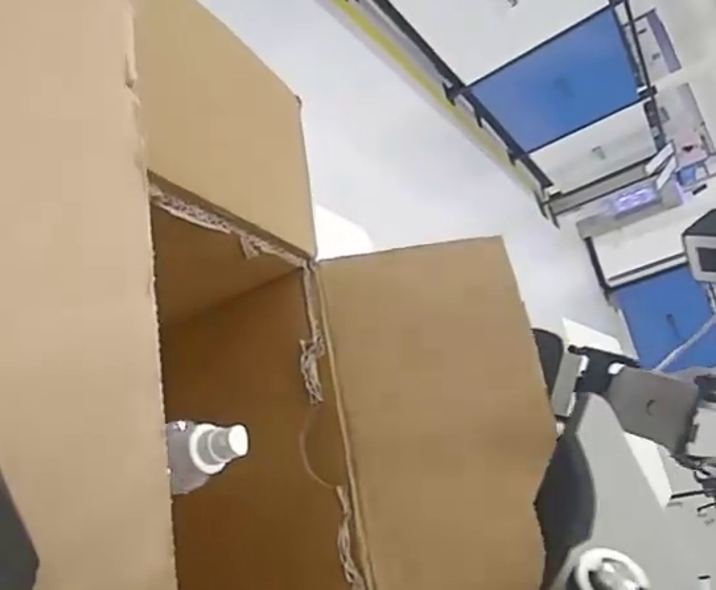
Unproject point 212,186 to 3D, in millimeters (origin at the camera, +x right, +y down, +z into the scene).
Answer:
(-75, -56, 328)

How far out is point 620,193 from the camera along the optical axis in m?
5.666

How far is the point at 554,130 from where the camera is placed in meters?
4.798

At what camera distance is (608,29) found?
153.39 inches

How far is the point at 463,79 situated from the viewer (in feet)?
13.291

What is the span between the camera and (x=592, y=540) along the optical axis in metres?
0.092

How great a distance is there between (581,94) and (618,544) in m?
4.766

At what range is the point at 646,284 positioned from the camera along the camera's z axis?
19.363 feet

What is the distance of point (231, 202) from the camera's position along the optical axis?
339 millimetres

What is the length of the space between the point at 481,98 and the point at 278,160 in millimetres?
4089

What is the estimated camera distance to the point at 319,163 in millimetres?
2331

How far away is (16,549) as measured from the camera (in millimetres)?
92

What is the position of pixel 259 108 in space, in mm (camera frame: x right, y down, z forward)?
(-60, -112, 392)

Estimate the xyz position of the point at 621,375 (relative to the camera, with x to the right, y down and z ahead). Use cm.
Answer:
(15.5, 4.9, 39.4)
